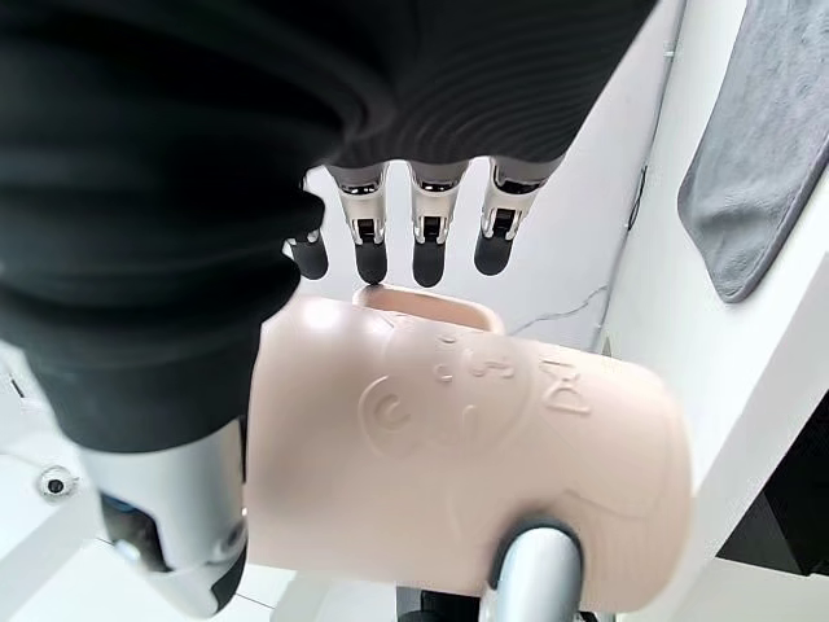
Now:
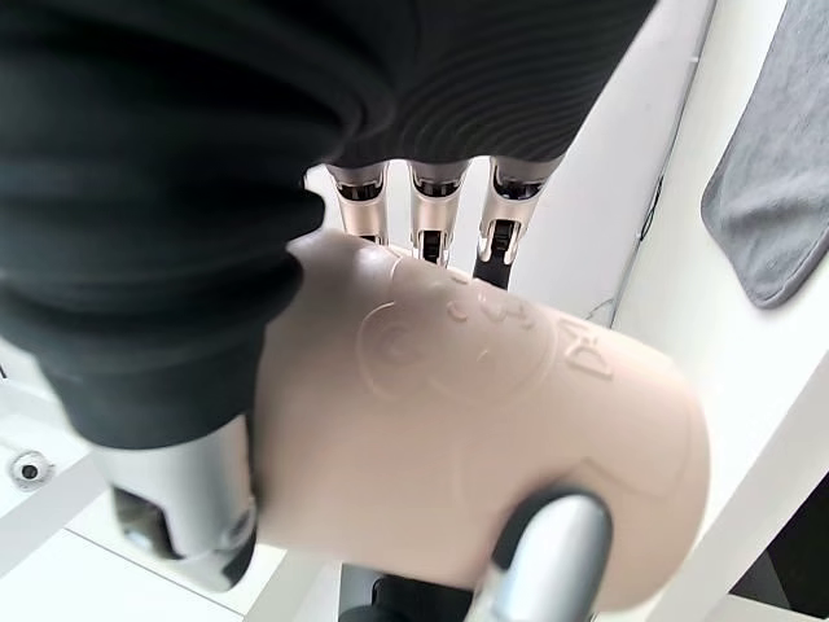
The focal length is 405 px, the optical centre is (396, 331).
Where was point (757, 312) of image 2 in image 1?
[723, 307]
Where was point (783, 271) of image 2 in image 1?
[743, 270]
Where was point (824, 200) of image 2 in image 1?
[774, 207]
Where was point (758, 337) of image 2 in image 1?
[725, 328]
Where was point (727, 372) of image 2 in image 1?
[702, 359]
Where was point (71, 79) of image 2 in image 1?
on the gripper
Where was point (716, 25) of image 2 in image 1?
[688, 21]
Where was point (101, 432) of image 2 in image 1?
on the gripper
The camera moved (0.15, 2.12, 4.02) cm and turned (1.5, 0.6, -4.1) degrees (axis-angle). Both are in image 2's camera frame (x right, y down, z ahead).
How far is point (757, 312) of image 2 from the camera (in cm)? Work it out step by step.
In image 1: (723, 307)
Lens distortion: small
With the camera's turn undone = (723, 307) rotated by (-1.5, -0.6, 4.1) degrees = (716, 341)
Shift in x = 716 - 757 = -41 px
Pixels from centre = 716 - 396 = 320 px
Depth = (focal length * move right - pixels from centre * move ahead) / shift = (405 * 0.15 - 320 * 4.02) / (-41) = (60.75 - 1286.4) / (-41) = -1225.65 / (-41) = 29.9 cm
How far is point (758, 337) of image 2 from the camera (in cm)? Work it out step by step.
In image 1: (725, 328)
Lens distortion: small
With the camera's turn undone = (725, 328) rotated by (-1.5, -0.6, 4.1) degrees = (717, 362)
Shift in x = 717 - 758 = -41 px
Pixels from centre = 717 - 396 = 321 px
Depth = (focal length * move right - pixels from centre * move ahead) / shift = (405 * 0.15 - 321 * 4.02) / (-41) = (60.75 - 1290.42) / (-41) = -1229.67 / (-41) = 30.0 cm
